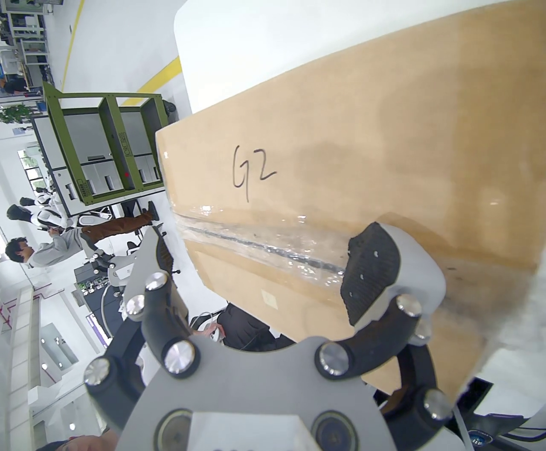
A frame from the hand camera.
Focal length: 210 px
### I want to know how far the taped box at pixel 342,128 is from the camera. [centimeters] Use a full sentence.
The taped box at pixel 342,128 sits 10.6 centimeters from the camera.

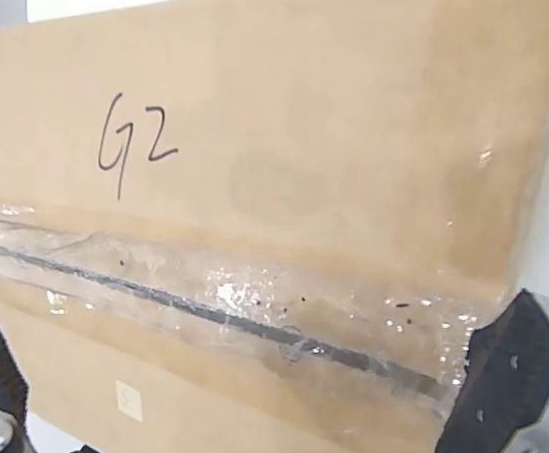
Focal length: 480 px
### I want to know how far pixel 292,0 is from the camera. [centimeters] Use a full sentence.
Pixel 292,0 sits 16.6 centimeters from the camera.

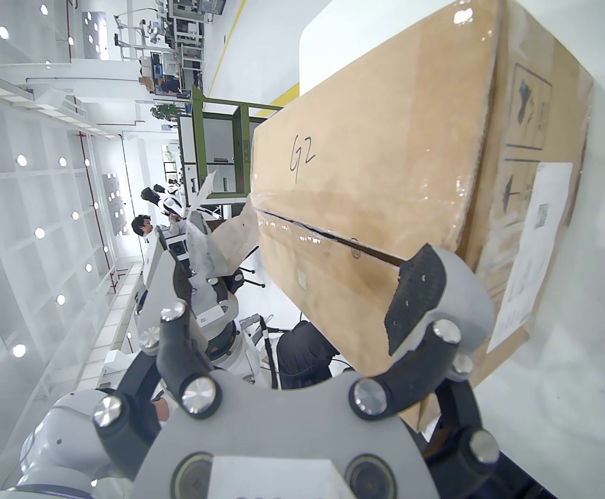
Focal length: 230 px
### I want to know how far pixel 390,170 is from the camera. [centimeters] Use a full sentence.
Pixel 390,170 sits 11.7 centimeters from the camera.

